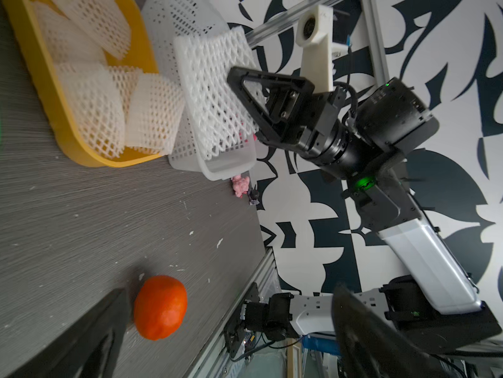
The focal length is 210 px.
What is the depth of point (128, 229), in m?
0.325
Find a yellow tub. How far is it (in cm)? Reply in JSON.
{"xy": [140, 55], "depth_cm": 32.8}
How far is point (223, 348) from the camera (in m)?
0.484
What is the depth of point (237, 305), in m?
0.558
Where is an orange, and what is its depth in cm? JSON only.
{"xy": [161, 301], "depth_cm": 28.2}
